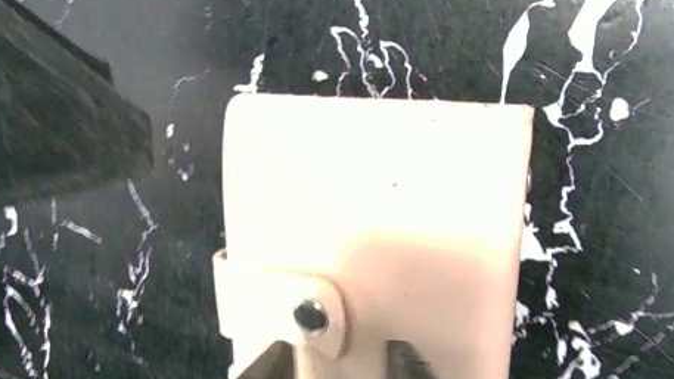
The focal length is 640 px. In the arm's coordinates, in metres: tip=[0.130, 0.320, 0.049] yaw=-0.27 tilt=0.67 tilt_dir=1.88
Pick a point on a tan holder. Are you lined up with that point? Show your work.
Tan holder: at (375, 185)
Where the gripper would land, going straight down: (353, 338)
Gap right in the image ~ 0.005 m
Gap up in the image ~ 0.038 m
Image right, in the arm's axes = (cos(yaw), sin(yaw)) = (cos(-0.27), sin(-0.27)) = (0.964, -0.267)
Image up, in the arm's axes = (-sin(yaw), cos(yaw)) = (0.267, 0.964)
Move = gap right * image right + gap up * image up = 0.005 * (0.964, -0.267) + 0.038 * (0.267, 0.964) = (0.015, 0.035) m
Target = tip + move = (0.130, 0.320) + (0.015, 0.035) = (0.145, 0.355) m
Length of the move = sqrt(0.015**2 + 0.035**2) = 0.038 m
Lined up (within 0.02 m)? 0.038 >= 0.02, so no
